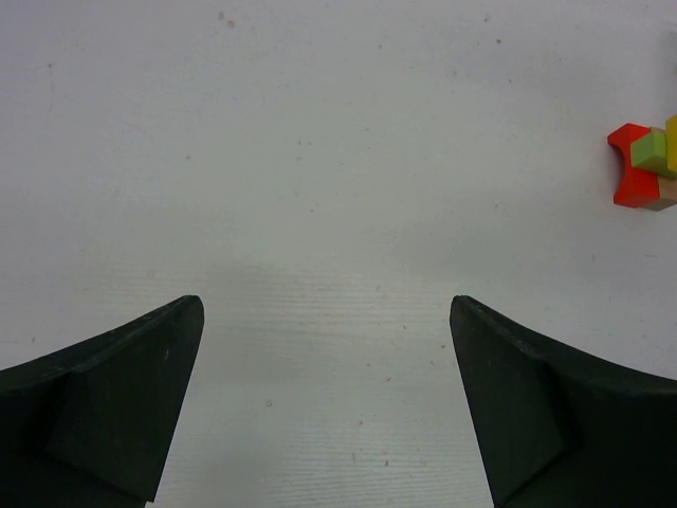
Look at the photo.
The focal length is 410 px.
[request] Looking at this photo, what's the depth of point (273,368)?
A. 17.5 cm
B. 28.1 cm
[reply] B. 28.1 cm
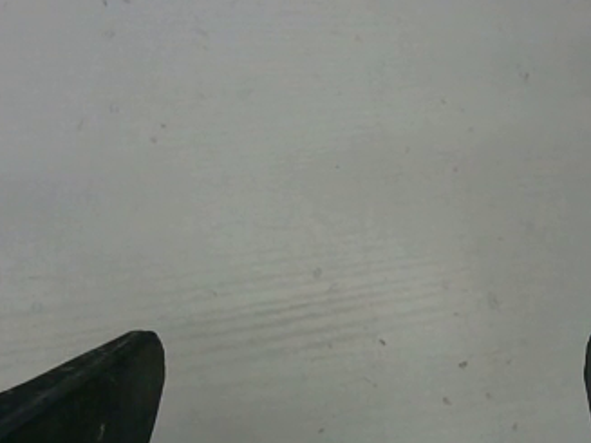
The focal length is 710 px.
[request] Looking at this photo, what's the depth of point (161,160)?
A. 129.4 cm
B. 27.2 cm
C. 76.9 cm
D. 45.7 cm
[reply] B. 27.2 cm
